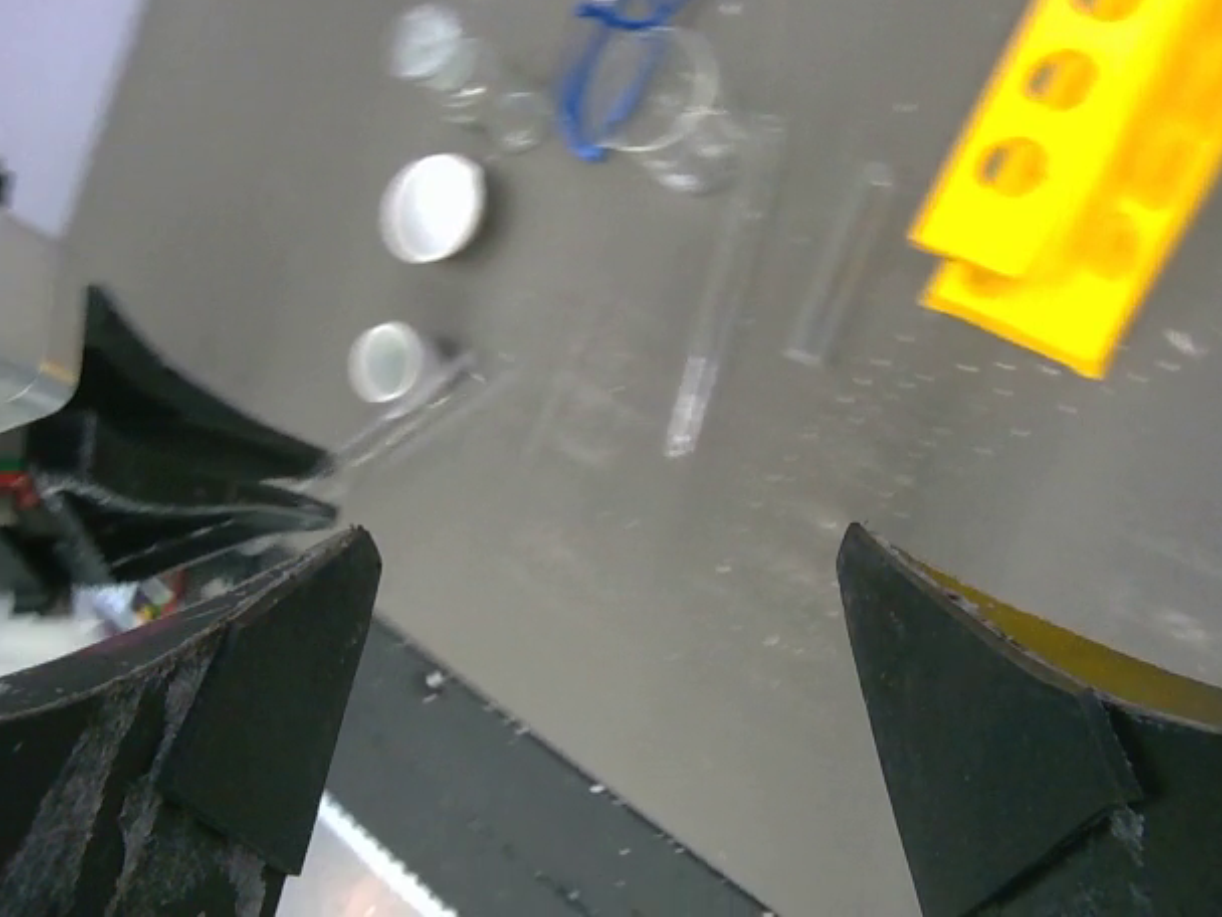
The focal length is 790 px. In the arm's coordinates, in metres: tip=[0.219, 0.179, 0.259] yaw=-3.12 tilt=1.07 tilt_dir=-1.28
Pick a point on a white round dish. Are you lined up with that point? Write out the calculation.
White round dish: at (433, 204)
Where the gripper would land, going straight down: (838, 549)
Gap right in the image ≈ -0.228 m
Gap up in the image ≈ 0.202 m
Image right, in the arm's axes = (cos(yaw), sin(yaw)) = (cos(-3.12), sin(-3.12)) = (-1.000, -0.022)
Image up, in the arm's axes = (-sin(yaw), cos(yaw)) = (0.022, -1.000)
Move = gap right * image right + gap up * image up = -0.228 * (-1.000, -0.022) + 0.202 * (0.022, -1.000) = (0.232, -0.197) m
Goal = tip + move = (0.219, 0.179) + (0.232, -0.197) = (0.451, -0.018) m
Length of the move = sqrt(0.232^2 + (-0.197)^2) = 0.304 m
Lined up (within 0.02 m)? 0.304 >= 0.02, so no
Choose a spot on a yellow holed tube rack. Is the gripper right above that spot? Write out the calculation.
Yellow holed tube rack: at (1124, 91)
Where the gripper would land, going straight down: (838, 549)
Gap right in the image ≈ 0.114 m
Gap up in the image ≈ 0.150 m
Image right, in the arm's axes = (cos(yaw), sin(yaw)) = (cos(-3.12), sin(-3.12)) = (-1.000, -0.022)
Image up, in the arm's axes = (-sin(yaw), cos(yaw)) = (0.022, -1.000)
Move = gap right * image right + gap up * image up = 0.114 * (-1.000, -0.022) + 0.150 * (0.022, -1.000) = (-0.111, -0.153) m
Goal = tip + move = (0.219, 0.179) + (-0.111, -0.153) = (0.108, 0.026) m
Length of the move = sqrt((-0.111)^2 + (-0.153)^2) = 0.189 m
Lined up (within 0.02 m)? 0.189 >= 0.02, so no
